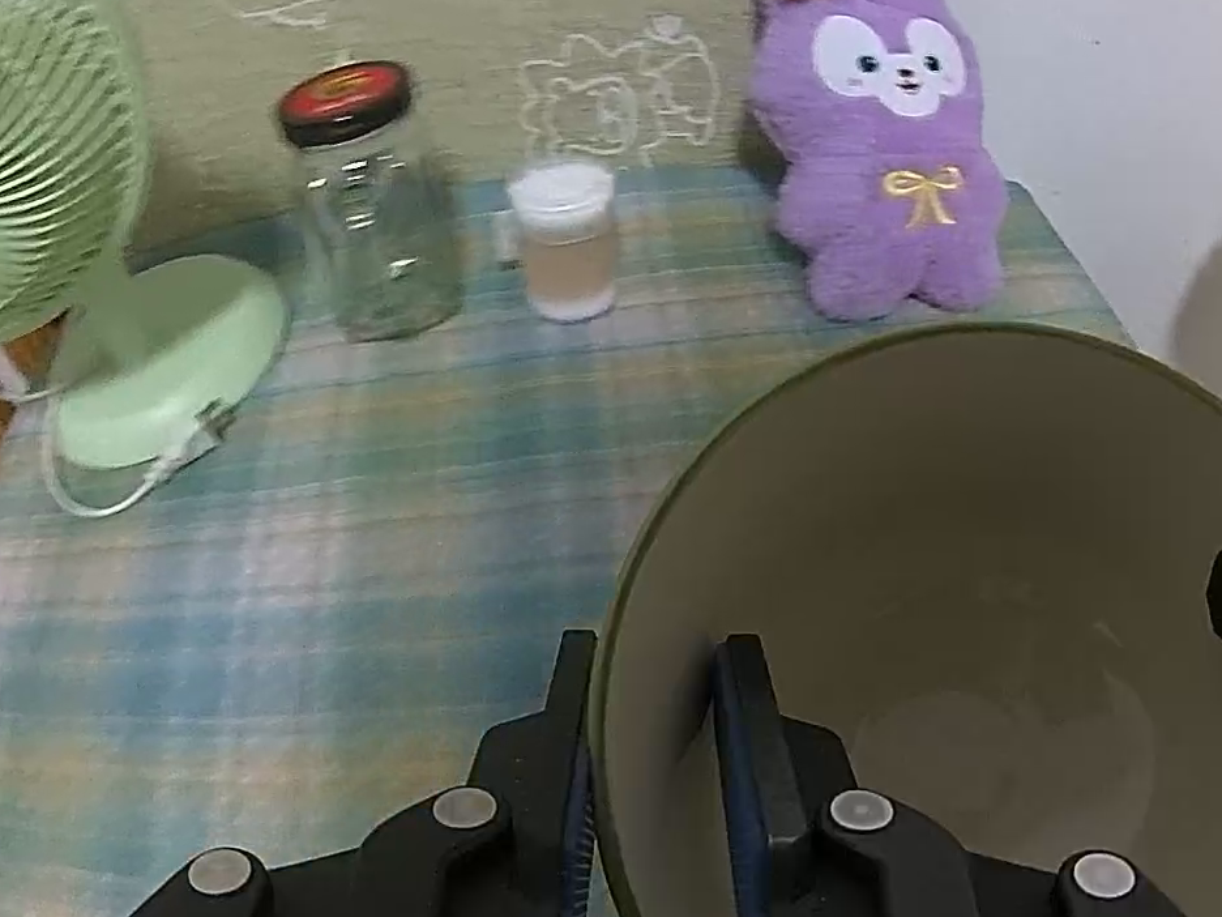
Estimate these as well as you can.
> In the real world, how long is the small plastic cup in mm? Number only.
86
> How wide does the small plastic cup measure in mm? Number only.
50
